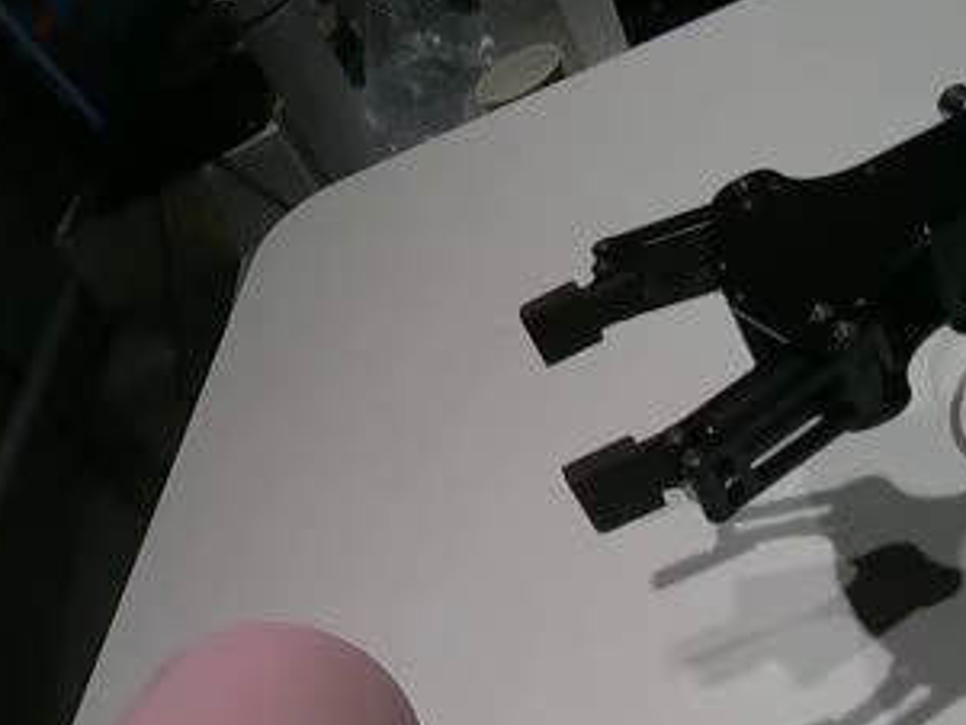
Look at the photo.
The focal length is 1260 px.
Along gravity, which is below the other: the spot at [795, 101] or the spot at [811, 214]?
spot at [795, 101]

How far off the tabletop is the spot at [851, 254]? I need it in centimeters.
12.5

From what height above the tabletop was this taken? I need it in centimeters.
30.1

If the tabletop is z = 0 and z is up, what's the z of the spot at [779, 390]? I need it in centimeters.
11.9

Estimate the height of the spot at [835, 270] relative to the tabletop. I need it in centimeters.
12.4

